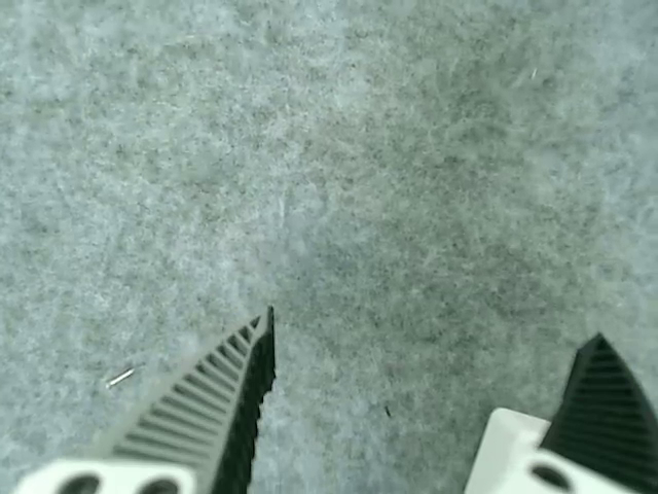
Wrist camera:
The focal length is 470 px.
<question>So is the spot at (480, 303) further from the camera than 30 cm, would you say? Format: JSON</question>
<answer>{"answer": false}</answer>
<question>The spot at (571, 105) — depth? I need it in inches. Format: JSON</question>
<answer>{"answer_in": 5.4}</answer>
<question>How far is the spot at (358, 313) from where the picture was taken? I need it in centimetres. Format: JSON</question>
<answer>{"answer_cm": 13.8}</answer>
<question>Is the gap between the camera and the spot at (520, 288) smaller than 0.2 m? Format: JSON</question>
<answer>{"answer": true}</answer>
